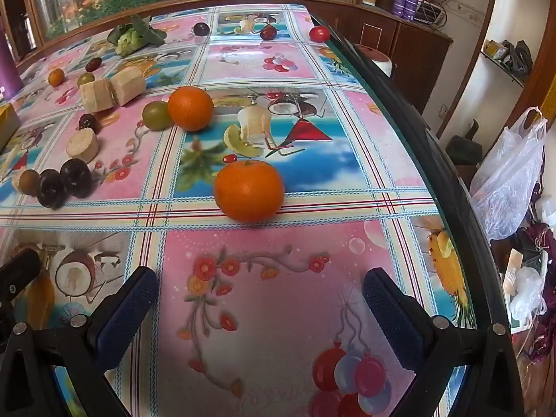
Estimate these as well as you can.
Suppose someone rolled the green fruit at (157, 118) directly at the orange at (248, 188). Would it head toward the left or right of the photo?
right
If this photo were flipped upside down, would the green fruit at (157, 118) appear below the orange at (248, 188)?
yes
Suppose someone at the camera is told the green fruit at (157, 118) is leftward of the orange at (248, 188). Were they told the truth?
yes
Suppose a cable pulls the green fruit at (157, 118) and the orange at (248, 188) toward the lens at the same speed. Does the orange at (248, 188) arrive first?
yes
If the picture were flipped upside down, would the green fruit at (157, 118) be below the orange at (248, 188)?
yes
